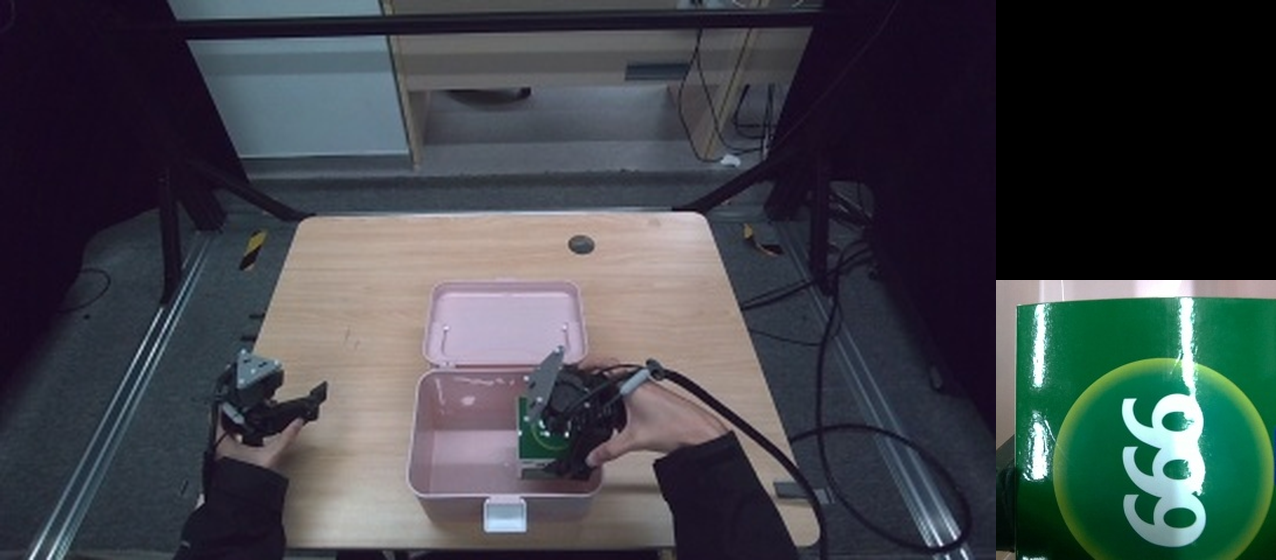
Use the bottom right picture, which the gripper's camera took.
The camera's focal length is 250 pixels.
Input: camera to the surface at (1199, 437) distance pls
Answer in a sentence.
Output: The estimated depth of the surface at (1199, 437) from the camera is 67 mm.
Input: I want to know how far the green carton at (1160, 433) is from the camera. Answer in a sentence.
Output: The picture puts the green carton at (1160, 433) at a depth of 67 mm.
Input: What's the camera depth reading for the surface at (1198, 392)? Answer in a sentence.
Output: Measured from the camera, the surface at (1198, 392) is 67 mm away.
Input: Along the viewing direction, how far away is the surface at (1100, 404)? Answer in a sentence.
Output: The surface at (1100, 404) lies at roughly 67 mm from the camera.
